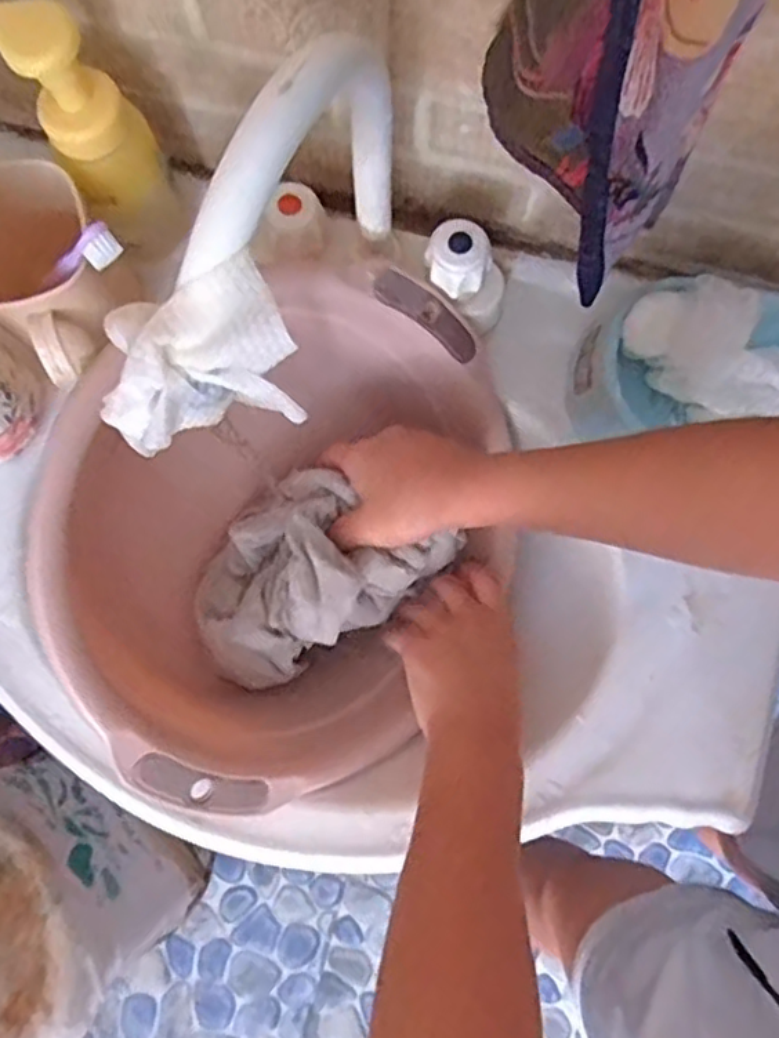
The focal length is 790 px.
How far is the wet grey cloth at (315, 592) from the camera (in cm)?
50.7
